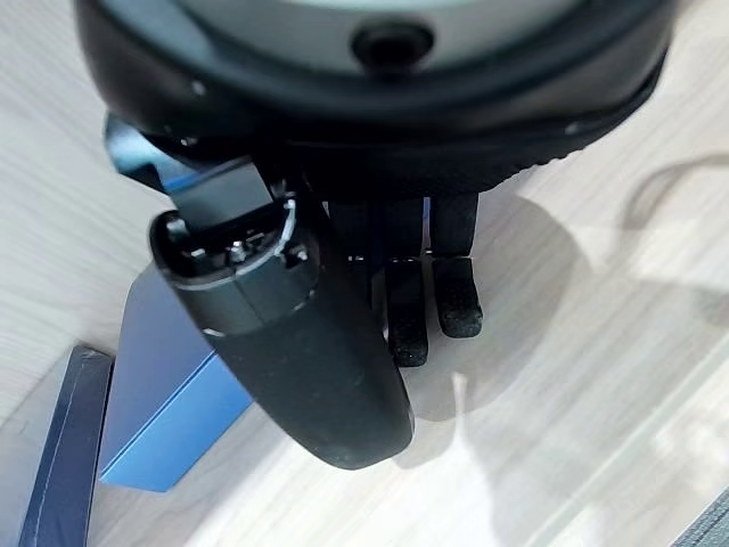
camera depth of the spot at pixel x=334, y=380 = 6.8 centimetres
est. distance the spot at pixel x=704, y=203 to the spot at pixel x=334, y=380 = 12.4 centimetres
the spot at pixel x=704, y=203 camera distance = 10.5 centimetres
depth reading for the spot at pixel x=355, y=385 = 7.1 centimetres
